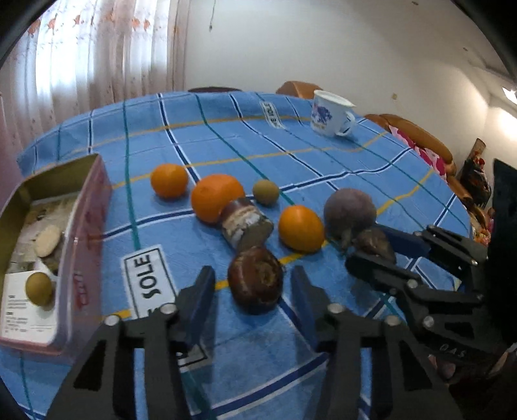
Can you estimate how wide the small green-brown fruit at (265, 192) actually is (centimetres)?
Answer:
That'd be about 2.7 centimetres.
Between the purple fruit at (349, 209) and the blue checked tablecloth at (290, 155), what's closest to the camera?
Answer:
The purple fruit, I think.
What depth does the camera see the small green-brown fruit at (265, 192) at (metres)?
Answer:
Roughly 0.189 metres from the viewpoint.
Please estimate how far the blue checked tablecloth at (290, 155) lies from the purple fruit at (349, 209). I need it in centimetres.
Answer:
I get 16.9 centimetres.
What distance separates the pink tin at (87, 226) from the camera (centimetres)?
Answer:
About 11.1 centimetres from the camera.
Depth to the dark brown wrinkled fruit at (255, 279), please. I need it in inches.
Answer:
I'd say 4.3 inches.
